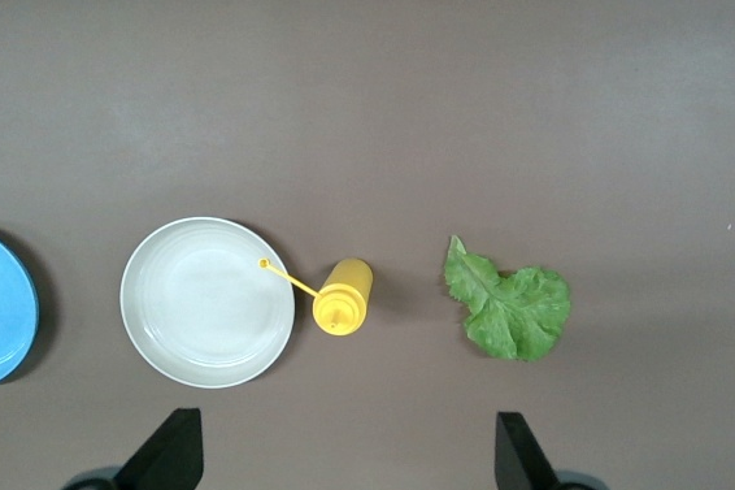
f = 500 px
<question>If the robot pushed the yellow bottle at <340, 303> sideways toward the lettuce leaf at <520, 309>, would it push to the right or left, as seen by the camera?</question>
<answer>Right</answer>
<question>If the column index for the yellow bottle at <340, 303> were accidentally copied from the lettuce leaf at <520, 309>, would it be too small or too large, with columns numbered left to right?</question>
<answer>Too large</answer>
